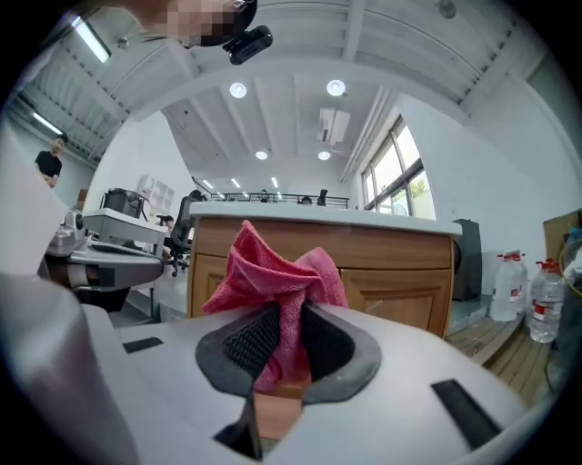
Do you think pixel (x=268, y=273) or pixel (x=309, y=153) is closer to the camera?
pixel (x=268, y=273)
Do you think pixel (x=252, y=291) or pixel (x=374, y=158) is closer to the camera?
pixel (x=252, y=291)
Do you think pixel (x=315, y=300) or pixel (x=286, y=126) is closer to the camera?
pixel (x=315, y=300)
How far away does pixel (x=370, y=205) sit from the point where this was shot?
15.3 feet
Straight-line distance, pixel (x=309, y=153) to pixel (x=370, y=205)?
12.6 feet
How far is pixel (x=268, y=273) from pixel (x=374, y=158)?
19.8 feet
